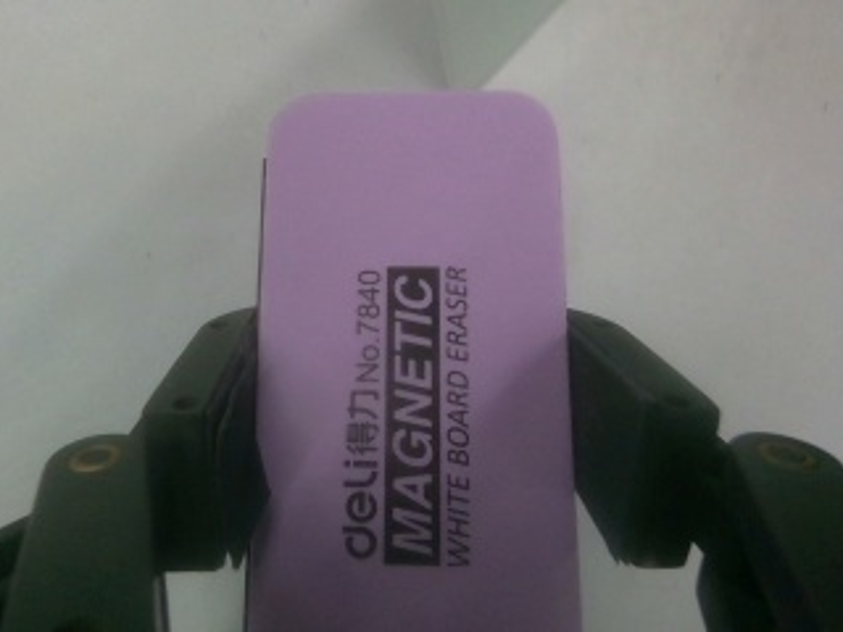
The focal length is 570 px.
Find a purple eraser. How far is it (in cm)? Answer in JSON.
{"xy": [414, 541], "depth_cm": 8.5}
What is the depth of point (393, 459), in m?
0.087
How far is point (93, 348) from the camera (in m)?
0.153
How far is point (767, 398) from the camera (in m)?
0.150
